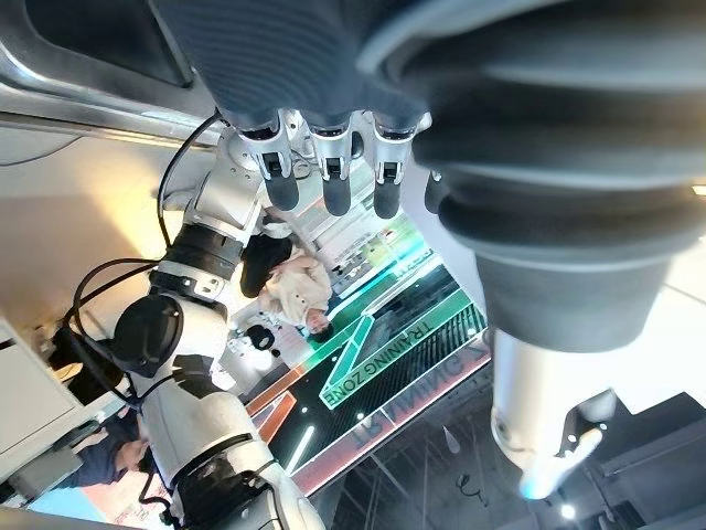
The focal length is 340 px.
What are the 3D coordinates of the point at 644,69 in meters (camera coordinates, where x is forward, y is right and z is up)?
(0.042, 0.035, 0.027)

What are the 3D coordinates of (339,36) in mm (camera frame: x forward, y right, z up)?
(62, -3, 45)

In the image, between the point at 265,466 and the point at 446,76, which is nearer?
the point at 446,76

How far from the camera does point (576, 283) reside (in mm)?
66

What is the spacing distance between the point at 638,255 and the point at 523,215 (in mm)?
19

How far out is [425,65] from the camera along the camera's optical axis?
5.7 cm

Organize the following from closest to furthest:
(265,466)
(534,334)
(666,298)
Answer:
(534,334) → (265,466) → (666,298)

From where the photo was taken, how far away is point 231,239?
1.138ft

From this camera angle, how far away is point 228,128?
0.349 metres

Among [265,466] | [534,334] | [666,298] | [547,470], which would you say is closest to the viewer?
[534,334]

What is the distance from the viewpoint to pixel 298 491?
0.261 meters

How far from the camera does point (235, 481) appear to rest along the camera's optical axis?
241mm

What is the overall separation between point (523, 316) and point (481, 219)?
0.085ft

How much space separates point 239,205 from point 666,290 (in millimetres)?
1375

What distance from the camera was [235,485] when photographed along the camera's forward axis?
239mm

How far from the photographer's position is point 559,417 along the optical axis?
93 mm

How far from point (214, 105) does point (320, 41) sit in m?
0.470

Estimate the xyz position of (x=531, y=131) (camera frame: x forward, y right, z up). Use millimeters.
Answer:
(52, 26, 24)

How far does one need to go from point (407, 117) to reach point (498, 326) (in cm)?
6.7

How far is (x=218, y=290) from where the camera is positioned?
34.1 cm

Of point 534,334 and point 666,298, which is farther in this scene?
point 666,298

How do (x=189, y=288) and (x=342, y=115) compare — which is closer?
(x=342, y=115)
